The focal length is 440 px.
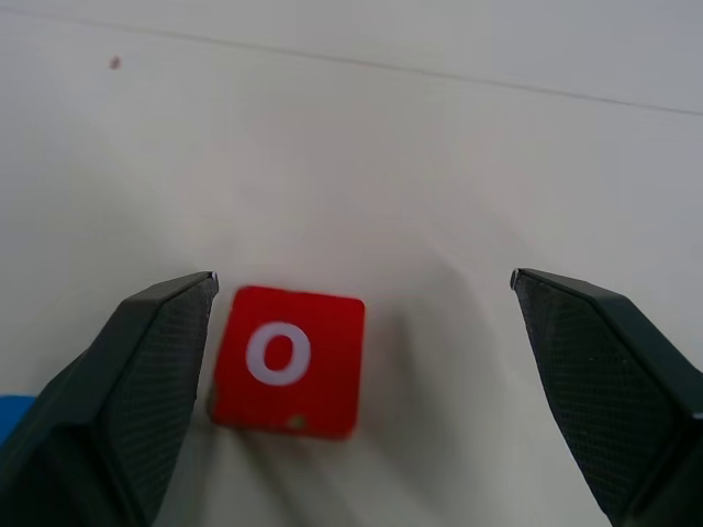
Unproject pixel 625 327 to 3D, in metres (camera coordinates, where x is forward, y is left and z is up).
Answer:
(0.067, -0.044, -0.010)

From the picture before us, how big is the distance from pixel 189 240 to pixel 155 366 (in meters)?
0.06

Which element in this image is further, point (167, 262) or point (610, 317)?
point (167, 262)

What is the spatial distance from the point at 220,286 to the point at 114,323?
0.05m

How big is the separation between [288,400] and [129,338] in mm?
41

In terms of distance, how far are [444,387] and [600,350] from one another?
45 mm

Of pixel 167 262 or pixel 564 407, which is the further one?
pixel 167 262

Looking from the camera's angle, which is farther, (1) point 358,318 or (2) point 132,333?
(1) point 358,318

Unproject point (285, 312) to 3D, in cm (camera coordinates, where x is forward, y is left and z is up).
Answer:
(10.6, 1.5, -1.2)

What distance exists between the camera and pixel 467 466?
0.10 m

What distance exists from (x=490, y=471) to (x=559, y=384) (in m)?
0.03

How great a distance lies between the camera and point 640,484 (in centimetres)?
6.1

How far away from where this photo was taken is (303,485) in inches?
3.78

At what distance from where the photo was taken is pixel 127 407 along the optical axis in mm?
61

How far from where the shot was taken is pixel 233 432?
10.0 centimetres

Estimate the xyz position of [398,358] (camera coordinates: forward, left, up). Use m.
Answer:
(0.111, -0.013, -0.025)

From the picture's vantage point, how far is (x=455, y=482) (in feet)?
0.32

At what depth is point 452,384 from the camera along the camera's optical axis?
108mm

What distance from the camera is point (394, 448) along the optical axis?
101 mm

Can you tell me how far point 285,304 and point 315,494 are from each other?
44 mm

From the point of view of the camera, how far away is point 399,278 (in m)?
0.12
